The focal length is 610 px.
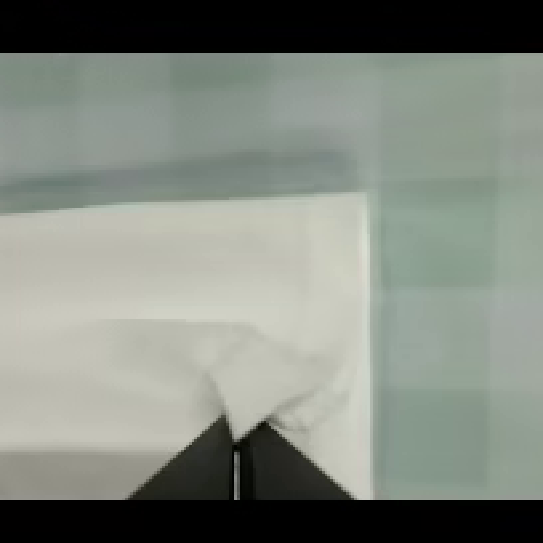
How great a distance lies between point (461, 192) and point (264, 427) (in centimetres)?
11.2

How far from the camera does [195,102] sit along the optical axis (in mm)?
241

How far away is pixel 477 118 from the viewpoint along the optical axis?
221mm

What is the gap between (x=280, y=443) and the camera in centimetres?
16.4

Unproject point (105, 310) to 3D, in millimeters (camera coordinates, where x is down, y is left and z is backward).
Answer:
(16, 68, -245)

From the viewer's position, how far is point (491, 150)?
221 mm

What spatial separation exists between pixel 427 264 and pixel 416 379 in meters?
0.04

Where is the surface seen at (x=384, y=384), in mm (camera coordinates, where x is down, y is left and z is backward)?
(44, -44, -239)

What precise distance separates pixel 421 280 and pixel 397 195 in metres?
0.03

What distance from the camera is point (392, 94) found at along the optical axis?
22.6cm

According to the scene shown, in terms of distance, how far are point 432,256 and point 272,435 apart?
0.10 metres

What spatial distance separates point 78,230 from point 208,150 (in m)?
0.06

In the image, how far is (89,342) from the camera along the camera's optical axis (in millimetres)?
247

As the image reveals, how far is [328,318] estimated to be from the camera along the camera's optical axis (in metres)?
0.23

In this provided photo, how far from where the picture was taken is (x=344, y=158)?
23.2cm

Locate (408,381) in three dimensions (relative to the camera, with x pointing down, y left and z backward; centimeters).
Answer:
(4.3, -5.3, -23.6)

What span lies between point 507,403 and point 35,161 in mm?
212

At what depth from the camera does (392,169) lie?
0.23 m
